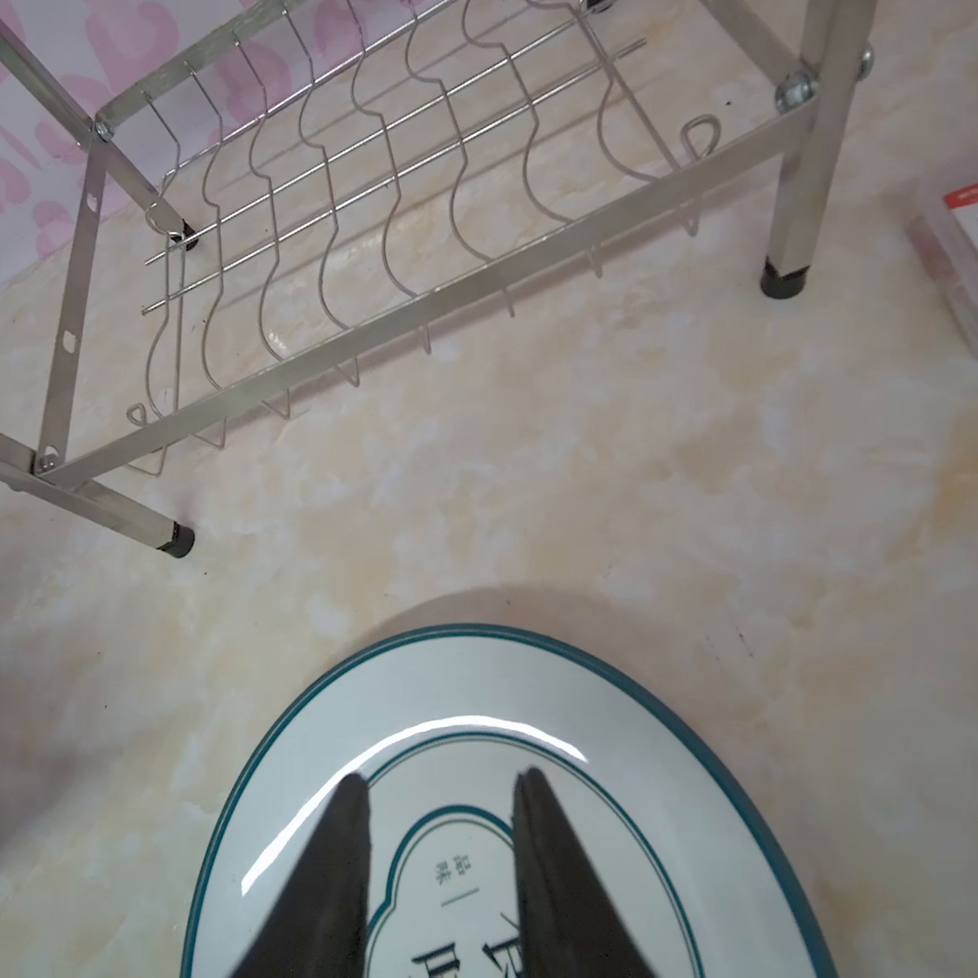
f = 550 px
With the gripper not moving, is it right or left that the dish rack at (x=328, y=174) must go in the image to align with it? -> right
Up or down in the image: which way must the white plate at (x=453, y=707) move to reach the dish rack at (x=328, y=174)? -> up
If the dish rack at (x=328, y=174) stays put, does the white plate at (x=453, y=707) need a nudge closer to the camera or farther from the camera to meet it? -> farther
